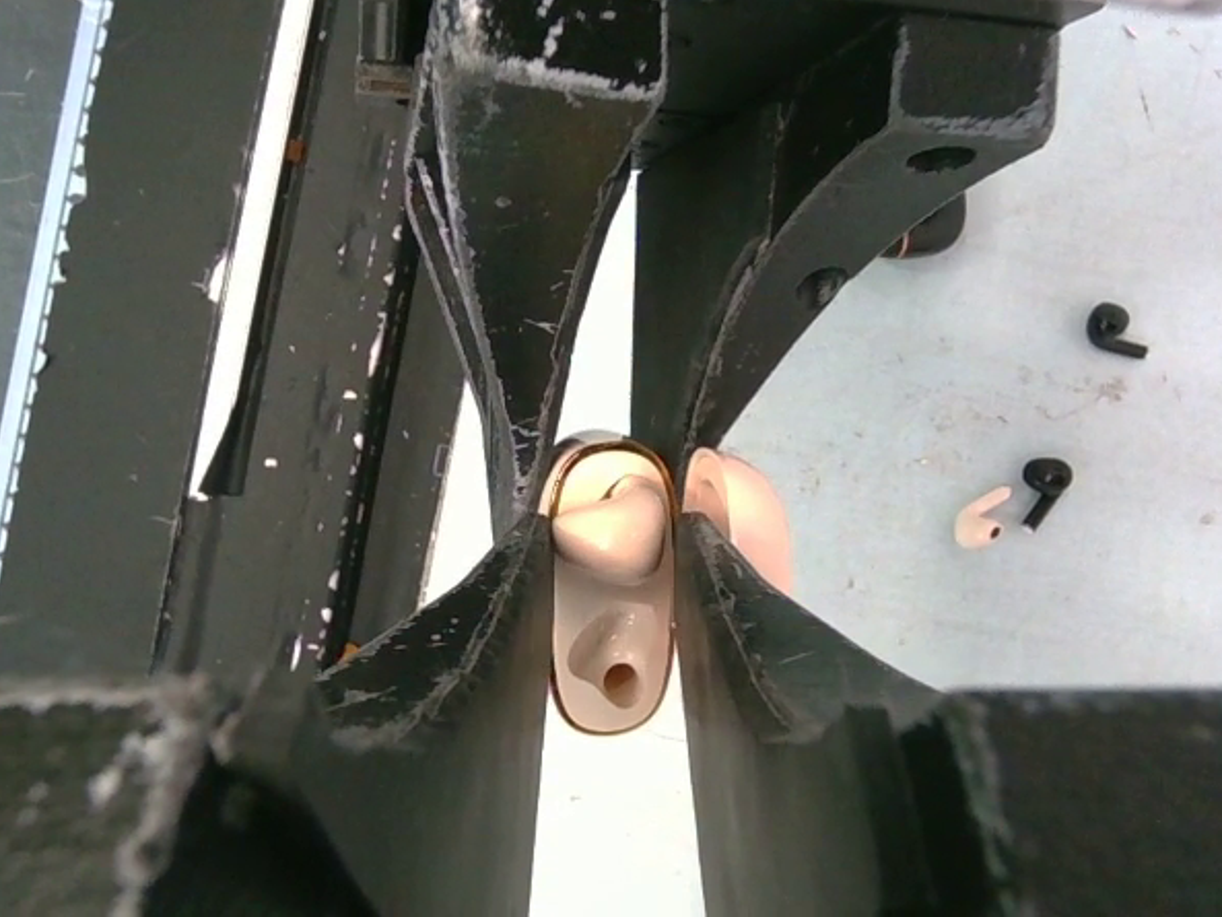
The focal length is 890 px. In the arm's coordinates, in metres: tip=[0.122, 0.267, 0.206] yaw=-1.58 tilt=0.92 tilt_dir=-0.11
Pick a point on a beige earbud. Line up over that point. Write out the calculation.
Beige earbud: pixel (608, 526)
Spot straight below the gripper: (554, 484)
Gap right in the image ~ -0.001 m
Gap up in the image ~ 0.002 m
Image right, in the arm's axes = (cos(yaw), sin(yaw)) = (cos(-1.58), sin(-1.58)) = (-0.009, -1.000)
Image up, in the arm's axes = (-sin(yaw), cos(yaw)) = (1.000, -0.009)
Move = gap right * image right + gap up * image up = -0.001 * (-0.009, -1.000) + 0.002 * (1.000, -0.009) = (0.002, 0.001) m
Target = tip + move = (0.122, 0.267) + (0.002, 0.001) = (0.124, 0.268) m
Length of the move = sqrt(0.002**2 + 0.001**2) = 0.002 m
Lined up to begin with (within 0.02 m)? 0.002 < 0.02, so yes
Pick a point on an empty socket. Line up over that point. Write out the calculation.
Empty socket: pixel (621, 683)
Spot straight below the gripper: (554, 484)
Gap right in the image ~ 0.002 m
Gap up in the image ~ -0.028 m
Image right, in the arm's axes = (cos(yaw), sin(yaw)) = (cos(-1.58), sin(-1.58)) = (-0.009, -1.000)
Image up, in the arm's axes = (-sin(yaw), cos(yaw)) = (1.000, -0.009)
Move = gap right * image right + gap up * image up = 0.002 * (-0.009, -1.000) + (-0.028) * (1.000, -0.009) = (-0.028, -0.002) m
Target = tip + move = (0.122, 0.267) + (-0.028, -0.002) = (0.094, 0.265) m
Length of the move = sqrt((-0.028)**2 + (-0.002)**2) = 0.028 m
Lined up to begin with (within 0.02 m)? 0.028 >= 0.02, so no
